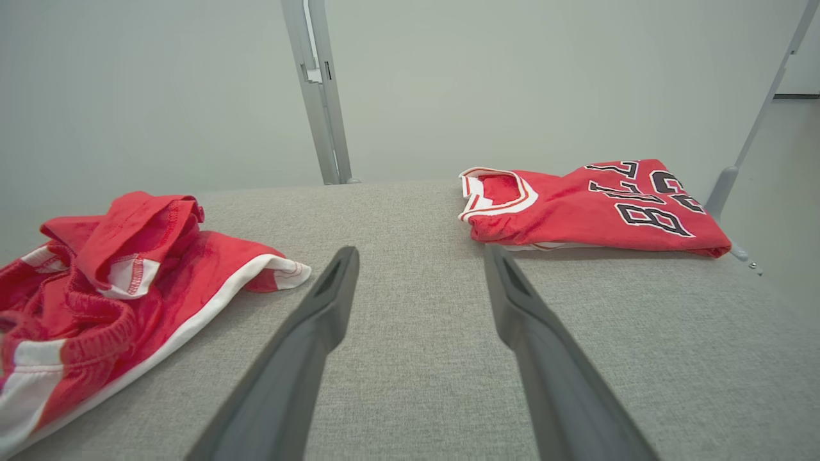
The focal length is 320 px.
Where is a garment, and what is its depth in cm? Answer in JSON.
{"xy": [619, 205], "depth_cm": 29.9}
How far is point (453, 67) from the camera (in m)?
0.61
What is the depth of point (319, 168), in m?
0.72
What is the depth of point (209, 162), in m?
0.70
